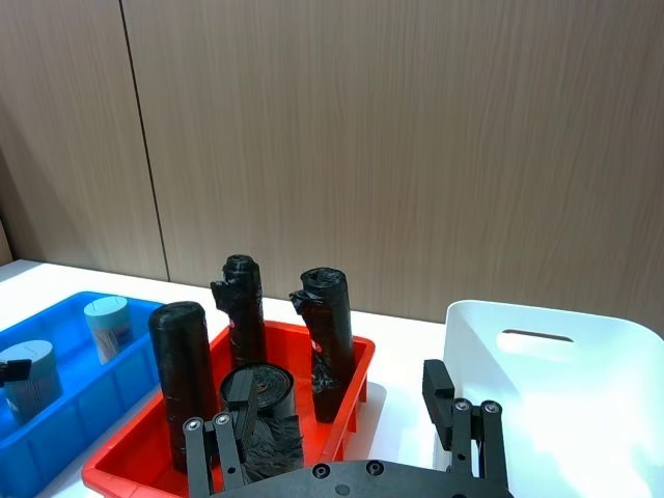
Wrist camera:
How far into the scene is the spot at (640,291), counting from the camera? 50.8 cm
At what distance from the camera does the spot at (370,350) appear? 43.6 cm
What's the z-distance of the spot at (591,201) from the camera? 49.0 cm
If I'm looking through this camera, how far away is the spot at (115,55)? 62.0 cm
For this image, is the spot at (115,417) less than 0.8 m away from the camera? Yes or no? Yes
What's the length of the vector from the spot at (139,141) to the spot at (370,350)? 50.9 cm
